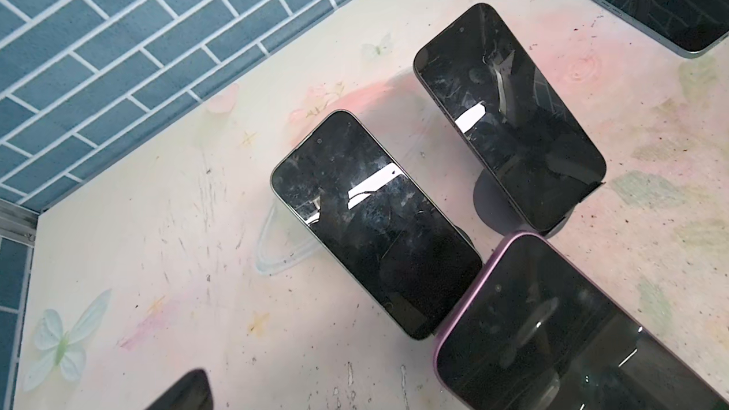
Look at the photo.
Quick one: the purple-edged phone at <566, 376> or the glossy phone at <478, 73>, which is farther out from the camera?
the glossy phone
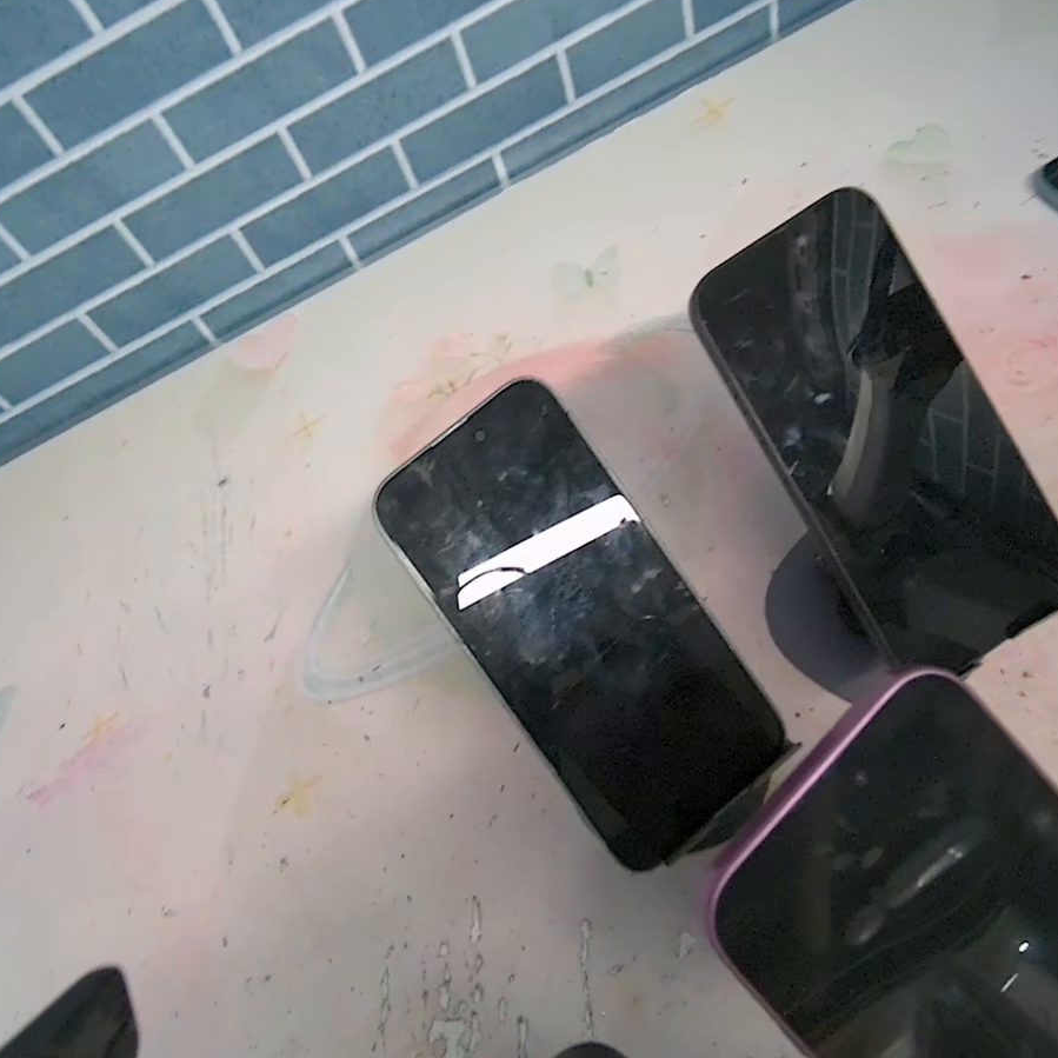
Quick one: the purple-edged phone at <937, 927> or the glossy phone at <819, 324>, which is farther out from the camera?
the glossy phone
